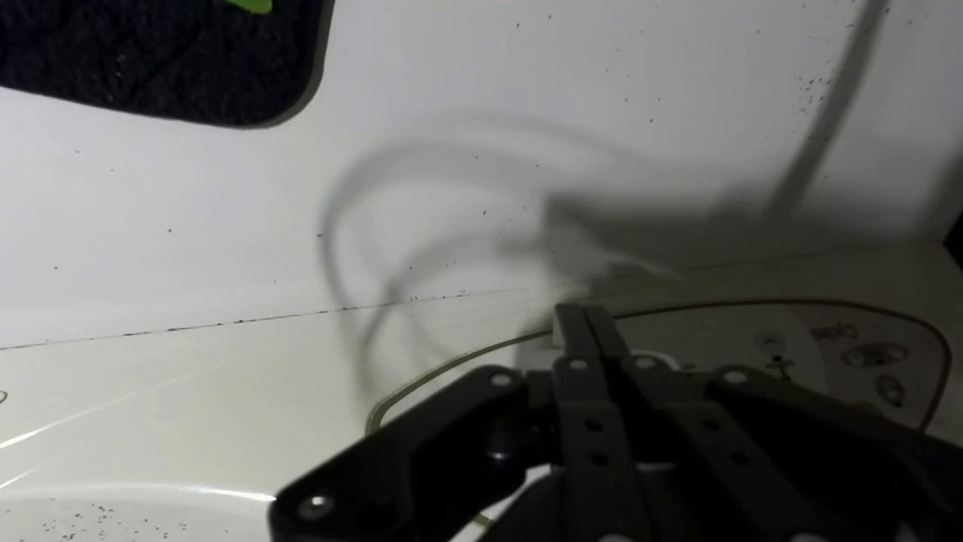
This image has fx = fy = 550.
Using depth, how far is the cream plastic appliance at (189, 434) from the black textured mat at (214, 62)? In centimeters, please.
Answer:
17.5
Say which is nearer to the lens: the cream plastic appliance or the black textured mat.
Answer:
black textured mat
